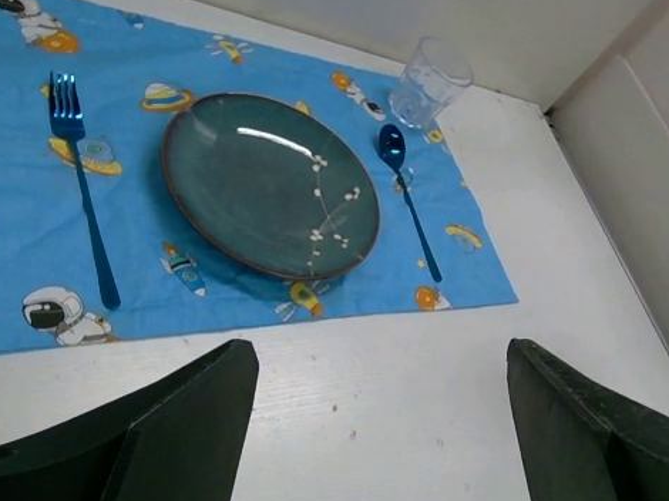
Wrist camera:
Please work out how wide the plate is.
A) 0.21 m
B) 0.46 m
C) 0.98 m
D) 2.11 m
A)
